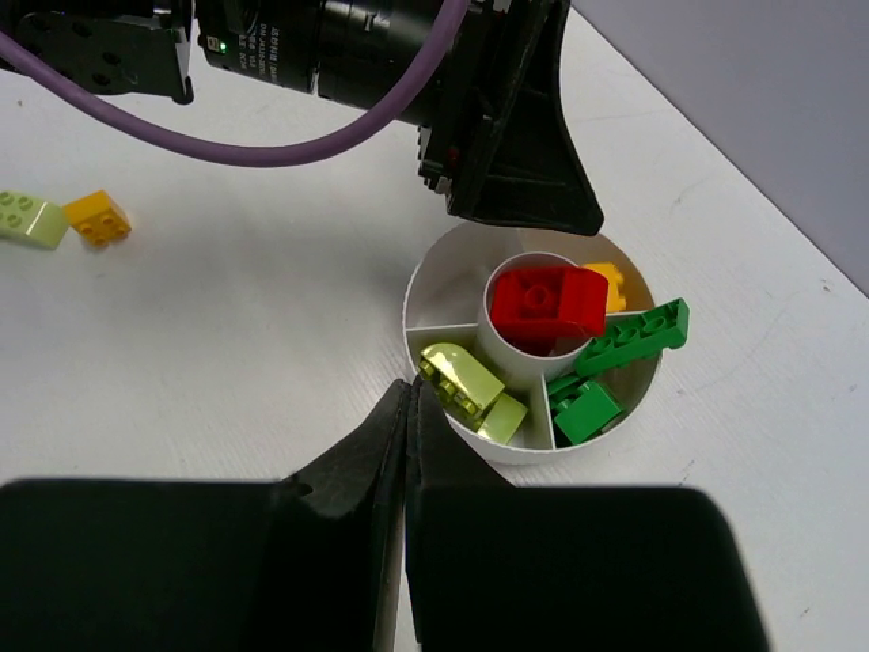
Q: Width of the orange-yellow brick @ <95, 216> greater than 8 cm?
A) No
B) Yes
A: A) No
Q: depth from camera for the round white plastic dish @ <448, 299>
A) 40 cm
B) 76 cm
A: A) 40 cm
